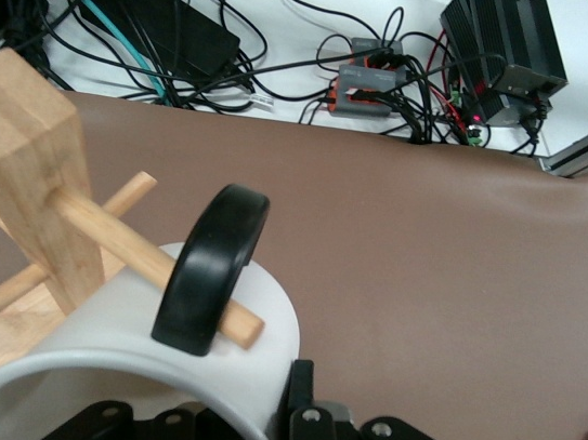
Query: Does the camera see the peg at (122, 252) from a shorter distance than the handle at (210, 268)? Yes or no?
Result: No.
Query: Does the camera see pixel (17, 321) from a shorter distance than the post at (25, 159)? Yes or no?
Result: No.
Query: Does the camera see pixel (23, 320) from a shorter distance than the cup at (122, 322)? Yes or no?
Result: No.
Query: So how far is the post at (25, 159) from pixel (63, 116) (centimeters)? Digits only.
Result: 1.5
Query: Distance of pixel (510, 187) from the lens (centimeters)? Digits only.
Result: 67.6
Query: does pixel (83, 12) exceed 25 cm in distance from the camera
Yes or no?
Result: Yes.
